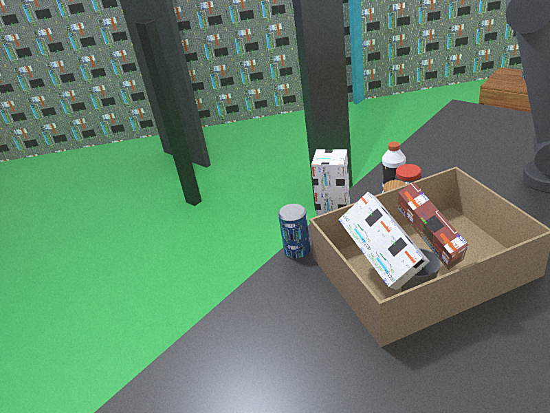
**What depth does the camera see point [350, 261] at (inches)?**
47.1 in.

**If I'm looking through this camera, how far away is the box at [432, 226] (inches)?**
38.6 in.

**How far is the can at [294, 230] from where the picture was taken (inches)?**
46.5 in.

